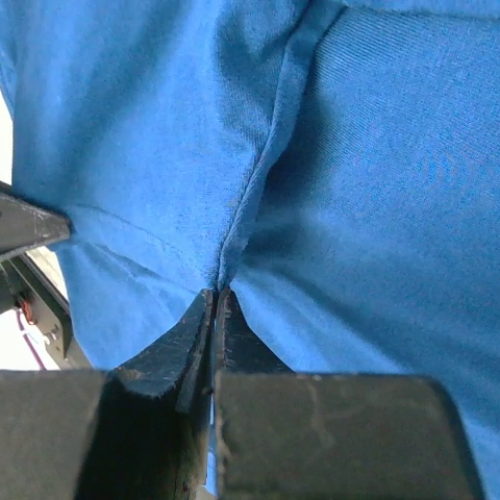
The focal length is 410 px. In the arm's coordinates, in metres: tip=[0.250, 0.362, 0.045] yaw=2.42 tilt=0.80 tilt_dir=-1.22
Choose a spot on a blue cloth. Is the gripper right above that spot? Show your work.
Blue cloth: pixel (343, 161)
Going straight down, the gripper lands at: (261, 270)
Gap right in the picture ~ 0.029 m
Gap up in the picture ~ 0.051 m
Picture right, in the arm's axes = (cos(yaw), sin(yaw)) = (cos(2.42), sin(2.42)) = (-0.751, 0.661)
Picture up, in the arm's axes = (-sin(yaw), cos(yaw)) = (-0.661, -0.751)
Move = gap right * picture right + gap up * picture up = 0.029 * (-0.751, 0.661) + 0.051 * (-0.661, -0.751) = (-0.055, -0.019) m
Goal = tip + move = (0.250, 0.362) + (-0.055, -0.019) = (0.195, 0.343) m
Length of the move = sqrt((-0.055)**2 + (-0.019)**2) = 0.058 m
Lined up (within 0.02 m)? 0.058 >= 0.02, so no
